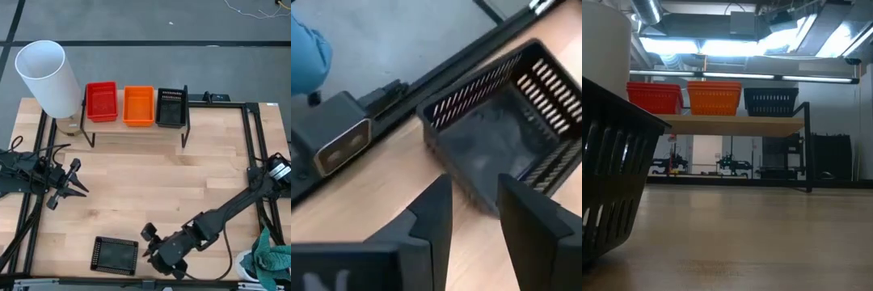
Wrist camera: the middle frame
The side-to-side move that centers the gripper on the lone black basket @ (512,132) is 52 mm right.
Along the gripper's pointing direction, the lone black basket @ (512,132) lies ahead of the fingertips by 162 mm.
